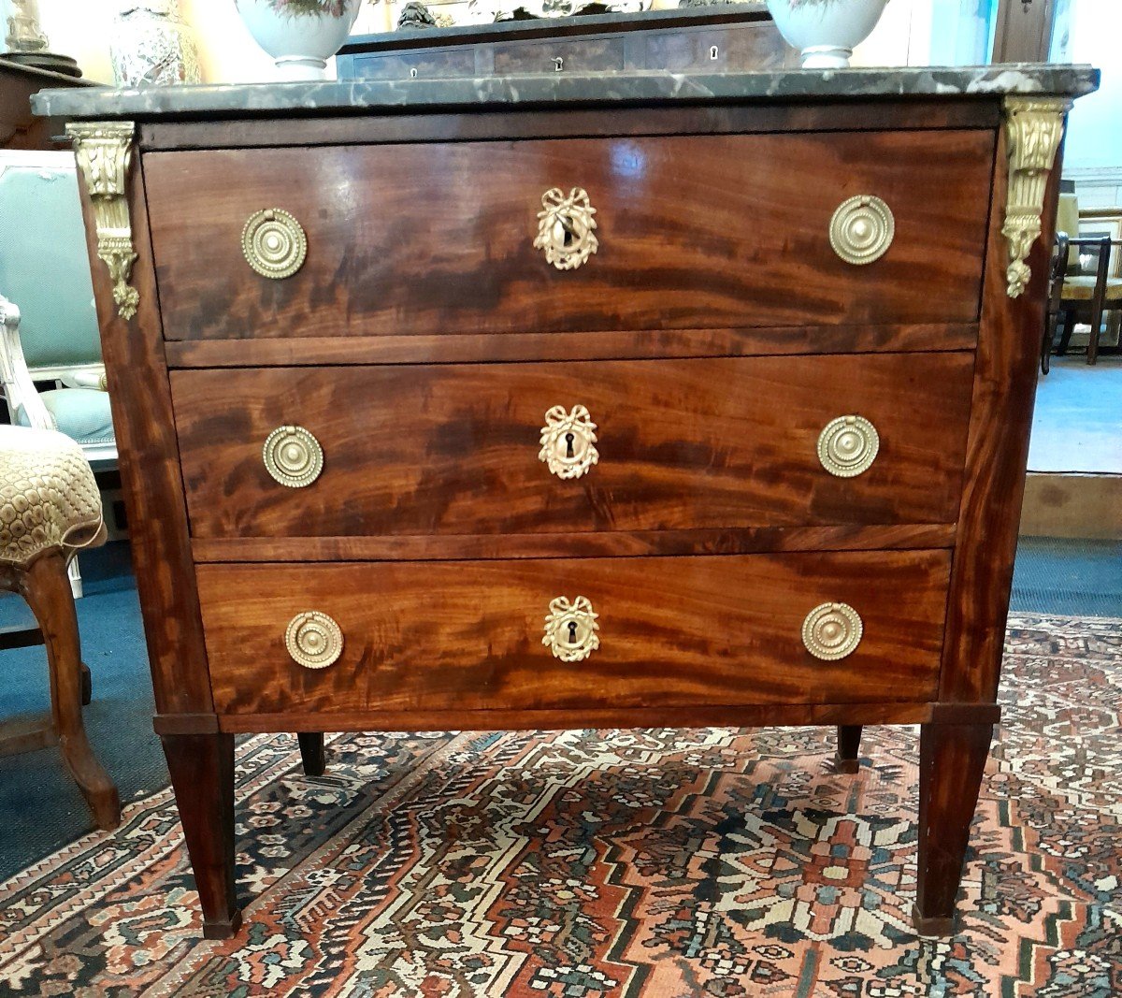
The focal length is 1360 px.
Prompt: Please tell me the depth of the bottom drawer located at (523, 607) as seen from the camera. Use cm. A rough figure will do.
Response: 131 centimeters

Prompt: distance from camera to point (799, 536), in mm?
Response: 1287 millimeters

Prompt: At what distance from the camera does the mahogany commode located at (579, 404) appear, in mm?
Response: 1256 millimeters

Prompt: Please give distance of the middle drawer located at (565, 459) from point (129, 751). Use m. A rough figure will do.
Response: 0.94 meters

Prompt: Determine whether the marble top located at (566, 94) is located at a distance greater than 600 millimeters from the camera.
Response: yep

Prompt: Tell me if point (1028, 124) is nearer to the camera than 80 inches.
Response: yep

